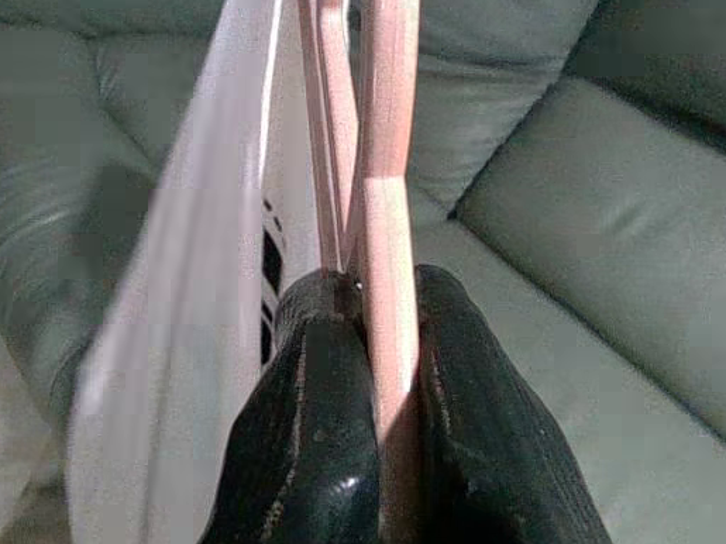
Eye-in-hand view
When the spot at (x=368, y=293) and the spot at (x=58, y=341) are compared by distance to the camera, the closer is the spot at (x=368, y=293).
Of the spot at (x=55, y=178) and the spot at (x=595, y=183), the camera is farther from the spot at (x=595, y=183).
Given the spot at (x=440, y=343) and the spot at (x=331, y=19), the farther one from the lens is the spot at (x=331, y=19).
distance from the spot at (x=368, y=293) to the spot at (x=331, y=19) is roughly 0.087 metres
The camera sees the spot at (x=565, y=314) at a depth of 0.725 metres.
The distance of the spot at (x=595, y=183) from the spot at (x=58, y=341) is about 0.612 metres.
Measured in 3D, the distance from the spot at (x=440, y=343) to the spot at (x=55, y=178) is 0.629 metres.
